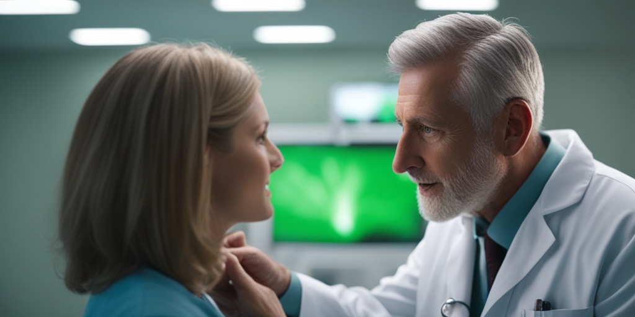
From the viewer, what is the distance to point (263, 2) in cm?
230

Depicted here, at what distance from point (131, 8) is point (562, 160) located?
6.16ft

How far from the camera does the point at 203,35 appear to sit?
2797mm

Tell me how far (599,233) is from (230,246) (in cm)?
77

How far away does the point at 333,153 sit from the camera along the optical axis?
2570 mm

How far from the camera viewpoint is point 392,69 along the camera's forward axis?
1.35 meters

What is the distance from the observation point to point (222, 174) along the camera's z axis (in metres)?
0.90

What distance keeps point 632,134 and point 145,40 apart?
112 inches

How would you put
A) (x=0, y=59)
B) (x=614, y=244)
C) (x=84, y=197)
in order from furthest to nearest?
1. (x=0, y=59)
2. (x=614, y=244)
3. (x=84, y=197)

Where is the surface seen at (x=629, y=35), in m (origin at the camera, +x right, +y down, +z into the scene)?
(1.67, -0.66, 2.89)

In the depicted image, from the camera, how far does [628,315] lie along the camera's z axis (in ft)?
3.35

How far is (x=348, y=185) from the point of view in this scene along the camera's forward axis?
2580 millimetres

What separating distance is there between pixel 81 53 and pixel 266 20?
1.40 meters

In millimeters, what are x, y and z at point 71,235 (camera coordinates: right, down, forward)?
(-370, 116, 811)

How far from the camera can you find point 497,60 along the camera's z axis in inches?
47.0

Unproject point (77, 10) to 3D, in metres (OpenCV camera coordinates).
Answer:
(-1.05, -0.65, 2.37)

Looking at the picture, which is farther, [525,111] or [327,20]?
[327,20]

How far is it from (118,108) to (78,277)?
269mm

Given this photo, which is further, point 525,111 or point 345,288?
point 345,288

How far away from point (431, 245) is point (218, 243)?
734 mm

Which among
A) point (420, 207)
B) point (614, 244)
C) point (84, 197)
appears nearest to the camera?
point (84, 197)

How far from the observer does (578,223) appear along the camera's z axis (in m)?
1.14

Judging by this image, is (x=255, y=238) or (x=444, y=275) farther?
(x=255, y=238)
